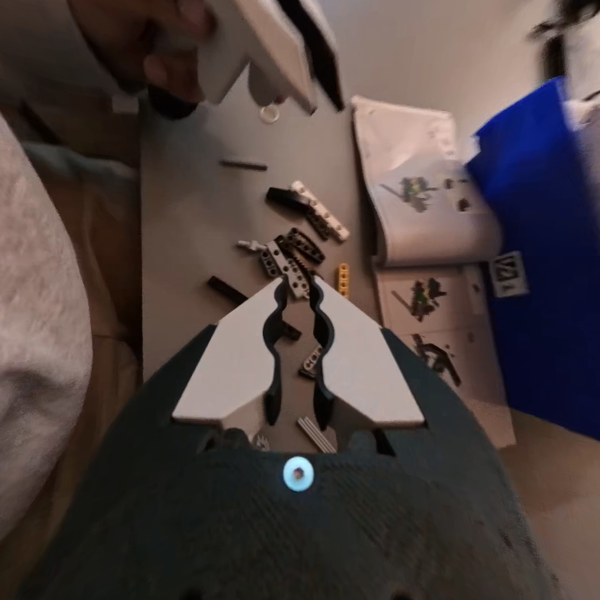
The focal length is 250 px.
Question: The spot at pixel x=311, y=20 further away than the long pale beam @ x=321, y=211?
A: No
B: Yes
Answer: A

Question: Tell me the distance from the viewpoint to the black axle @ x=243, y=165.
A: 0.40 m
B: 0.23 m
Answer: B

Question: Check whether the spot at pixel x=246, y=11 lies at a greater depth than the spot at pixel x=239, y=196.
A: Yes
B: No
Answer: B

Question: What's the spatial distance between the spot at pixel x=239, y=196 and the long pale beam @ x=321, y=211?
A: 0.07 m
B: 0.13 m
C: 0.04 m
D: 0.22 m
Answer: A

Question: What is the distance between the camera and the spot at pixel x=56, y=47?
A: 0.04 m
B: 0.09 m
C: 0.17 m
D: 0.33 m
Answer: C

